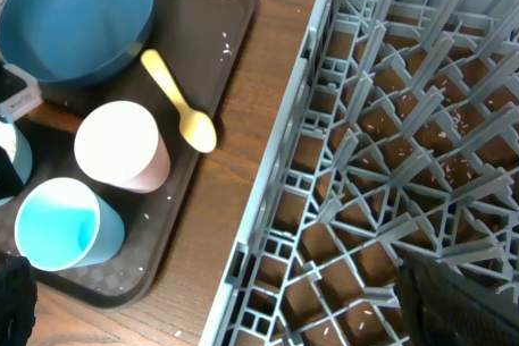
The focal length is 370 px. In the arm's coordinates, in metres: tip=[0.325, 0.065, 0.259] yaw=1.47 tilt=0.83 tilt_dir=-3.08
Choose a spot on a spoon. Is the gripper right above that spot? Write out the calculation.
Spoon: pixel (195, 124)
Spot straight below the gripper: (259, 300)
Error right in the image ≈ -0.059 m
Error up in the image ≈ 0.171 m
Image right, in the arm's axes = (cos(yaw), sin(yaw)) = (cos(1.47), sin(1.47)) = (0.101, 0.995)
Image up, in the arm's axes = (-sin(yaw), cos(yaw)) = (-0.995, 0.101)
Move = error right × image right + error up × image up = -0.059 × (0.101, 0.995) + 0.171 × (-0.995, 0.101) = (-0.176, -0.041) m
New position = tip + move = (0.325, 0.065) + (-0.176, -0.041) = (0.149, 0.024) m
Length of the move = √((-0.176)² + (-0.041)²) = 0.181 m
Lined up (within 0.02 m)? 0.181 ≥ 0.02, so no
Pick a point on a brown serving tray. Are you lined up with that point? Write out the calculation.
Brown serving tray: pixel (206, 5)
Spot straight below the gripper: (259, 300)
Error right in the image ≈ -0.052 m
Error up in the image ≈ 0.349 m
Image right, in the arm's axes = (cos(yaw), sin(yaw)) = (cos(1.47), sin(1.47)) = (0.101, 0.995)
Image up, in the arm's axes = (-sin(yaw), cos(yaw)) = (-0.995, 0.101)
Move = error right × image right + error up × image up = -0.052 × (0.101, 0.995) + 0.349 × (-0.995, 0.101) = (-0.353, -0.016) m
New position = tip + move = (0.325, 0.065) + (-0.353, -0.016) = (-0.028, 0.049) m
Length of the move = √((-0.353)² + (-0.016)²) = 0.353 m
Lined up (within 0.02 m)? 0.353 ≥ 0.02, so no
